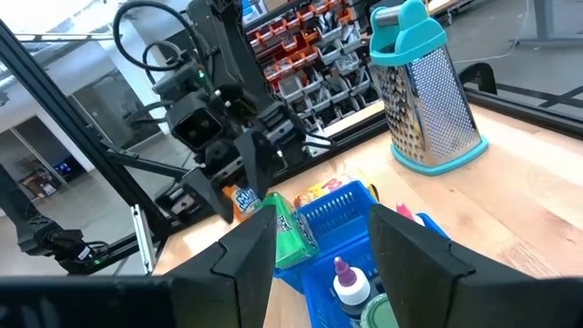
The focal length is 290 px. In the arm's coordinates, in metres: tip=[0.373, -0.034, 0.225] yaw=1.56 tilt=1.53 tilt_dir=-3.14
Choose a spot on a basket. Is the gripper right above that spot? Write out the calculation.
Basket: pixel (337, 213)
Where the gripper would land: below the picture
Gap right in the picture ≈ -0.028 m
Gap up in the picture ≈ 0.276 m
Picture right, in the arm's axes = (cos(yaw), sin(yaw)) = (cos(1.56), sin(1.56)) = (0.011, 1.000)
Picture up, in the arm's axes = (-sin(yaw), cos(yaw)) = (-1.000, 0.011)
Move = gap right × picture right + gap up × picture up = -0.028 × (0.011, 1.000) + 0.276 × (-1.000, 0.011) = (-0.276, -0.025) m
Goal = tip + move = (0.373, -0.034) + (-0.276, -0.025) = (0.097, -0.059) m
Length of the move = √((-0.276)² + (-0.025)²) = 0.277 m
Lined up (within 0.02 m)? 0.277 ≥ 0.02, so no
